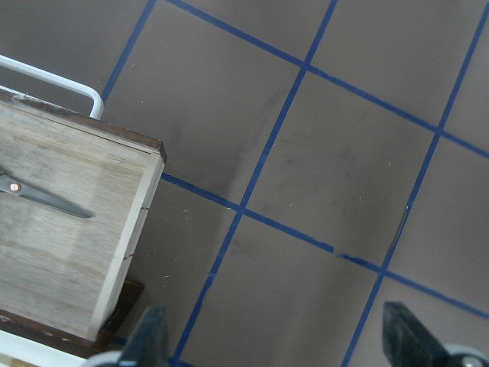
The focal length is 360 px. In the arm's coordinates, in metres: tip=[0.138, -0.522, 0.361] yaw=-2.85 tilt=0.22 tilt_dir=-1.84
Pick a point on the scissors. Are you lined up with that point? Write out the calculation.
Scissors: at (12, 186)
Spot straight below the gripper: (228, 244)
Gap right in the picture ≈ -0.229 m
Gap up in the picture ≈ 0.077 m
Picture right, in the arm's axes = (cos(yaw), sin(yaw)) = (cos(-2.85), sin(-2.85)) = (-0.958, -0.287)
Picture up, in the arm's axes = (-sin(yaw), cos(yaw)) = (0.287, -0.958)
Move = gap right × picture right + gap up × picture up = -0.229 × (-0.958, -0.287) + 0.077 × (0.287, -0.958) = (0.241, -0.008) m
New position = tip + move = (0.138, -0.522) + (0.241, -0.008) = (0.379, -0.530) m
Distance to move = √(0.241² + (-0.008)²) = 0.241 m
Lined up (within 0.02 m)? 0.241 ≥ 0.02, so no
